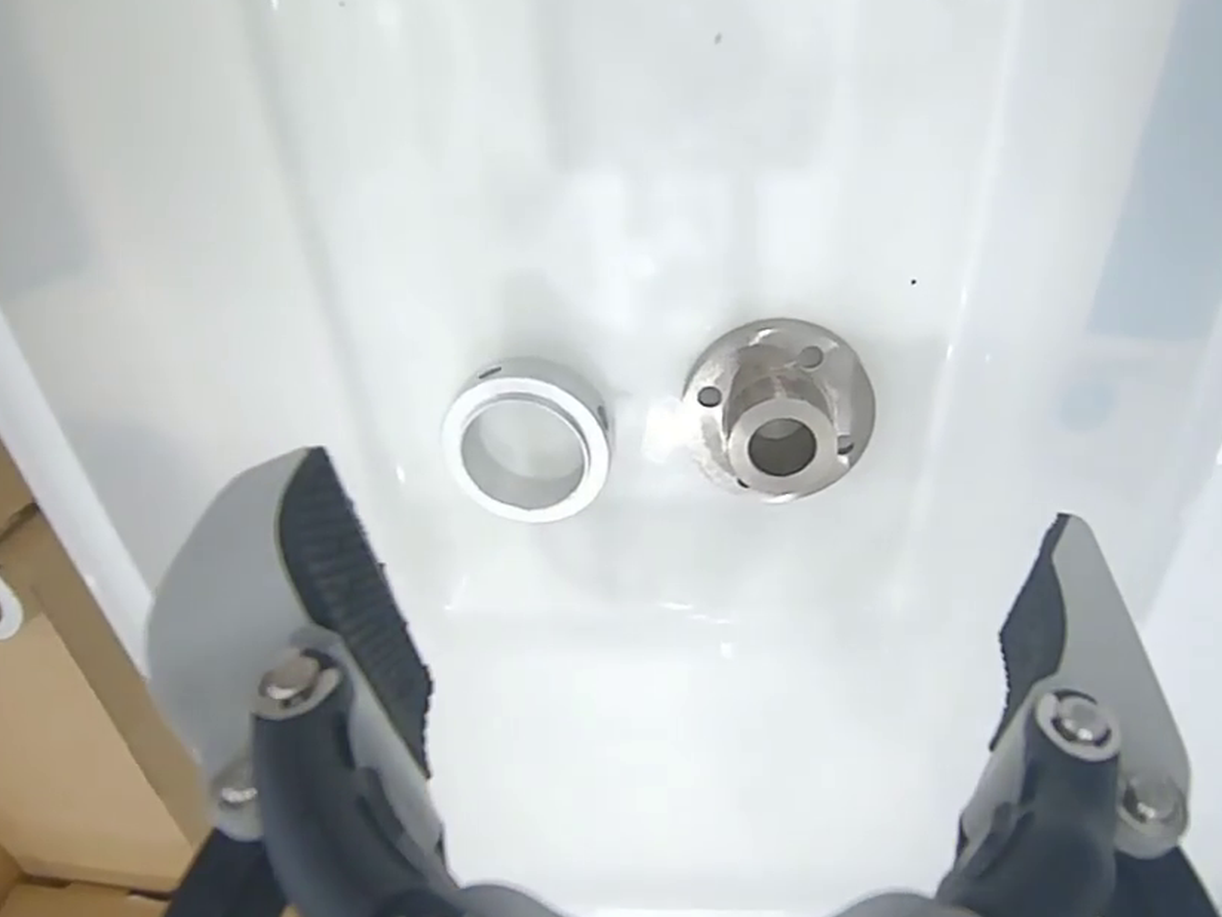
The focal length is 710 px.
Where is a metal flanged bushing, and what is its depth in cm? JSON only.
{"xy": [777, 399], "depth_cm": 18.4}
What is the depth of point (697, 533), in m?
0.239
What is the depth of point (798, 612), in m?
0.257
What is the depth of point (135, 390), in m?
0.214
